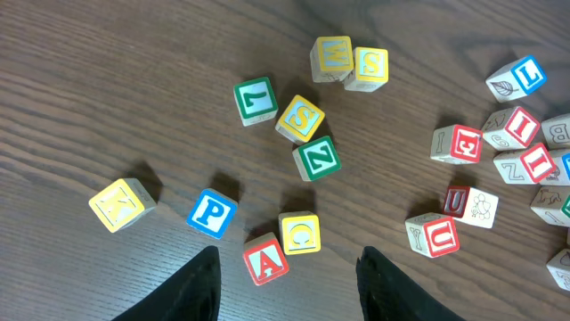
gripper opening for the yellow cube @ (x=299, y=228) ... 1.2 inches
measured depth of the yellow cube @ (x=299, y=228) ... 9.2 inches
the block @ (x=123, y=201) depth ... 8.5 inches
